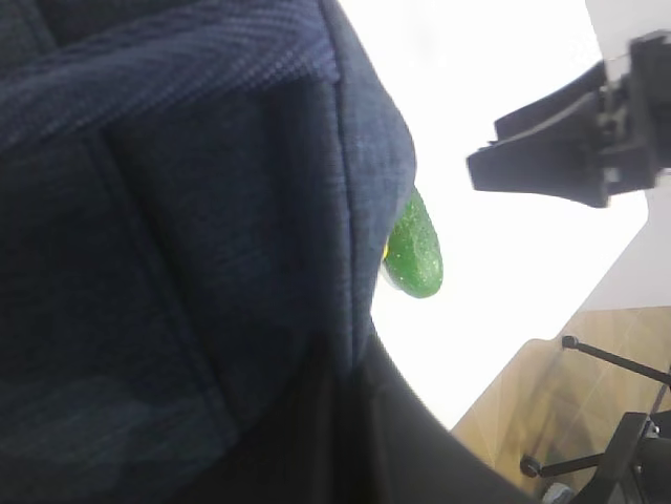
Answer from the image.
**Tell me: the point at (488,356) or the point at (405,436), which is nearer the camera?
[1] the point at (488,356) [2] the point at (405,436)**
2

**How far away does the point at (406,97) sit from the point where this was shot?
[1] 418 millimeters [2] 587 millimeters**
1

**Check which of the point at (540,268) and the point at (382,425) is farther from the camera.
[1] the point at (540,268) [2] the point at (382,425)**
1

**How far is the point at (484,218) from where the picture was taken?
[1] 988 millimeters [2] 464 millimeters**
2

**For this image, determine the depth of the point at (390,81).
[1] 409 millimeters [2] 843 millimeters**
1

